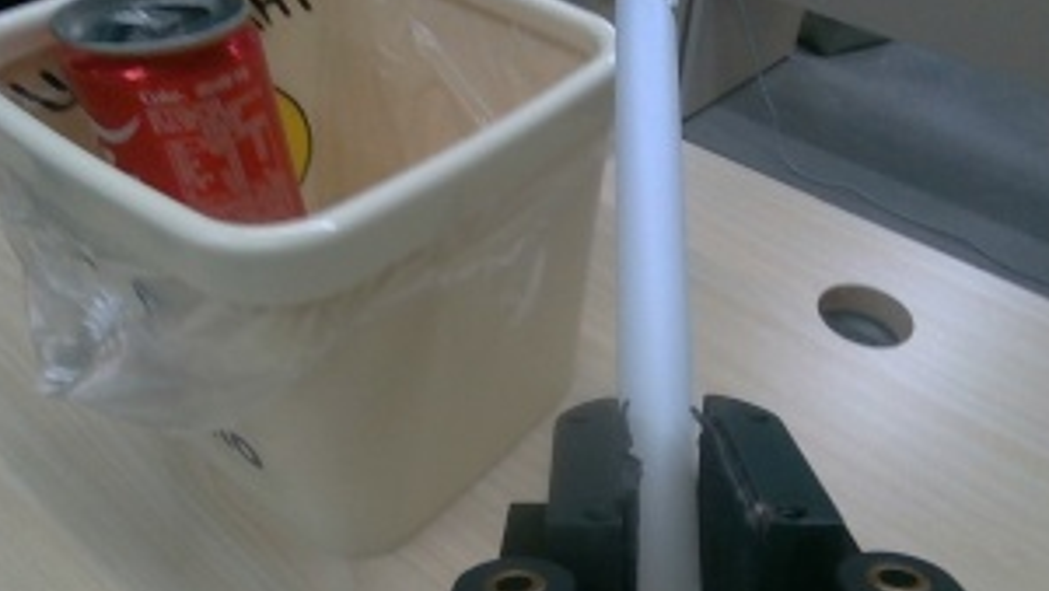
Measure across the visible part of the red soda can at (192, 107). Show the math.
Actual span ≈ 5.2 cm
Endpoints: (98, 134), (273, 84)
Apparent span = √((273 - 98)² + (134 - 84)²) = 182 px
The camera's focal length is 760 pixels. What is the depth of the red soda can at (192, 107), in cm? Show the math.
Distance from the camera = focal length × actual span / apparent span = 760 × 5.2 / 182 = 21.7 cm
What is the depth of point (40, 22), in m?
0.229
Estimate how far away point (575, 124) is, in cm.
22.4
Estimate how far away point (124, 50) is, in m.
0.207
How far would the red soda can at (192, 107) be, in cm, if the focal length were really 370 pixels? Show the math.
Distance from the camera = focal length × actual span / apparent span = 370 × 5.2 / 182 = 10.6 cm
